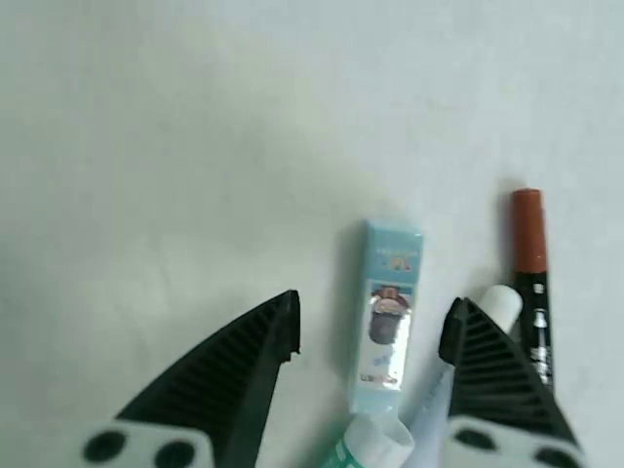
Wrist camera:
distance from the blue eraser near [389, 293] to the surface at [504, 136] in millimeters? 68 mm
What distance separates the blue eraser near [389, 293] from the camera in millimeters? 154 mm
Roughly how much farther back than the surface at [244, 340] is the surface at [224, 212] in millimeters? 45 mm
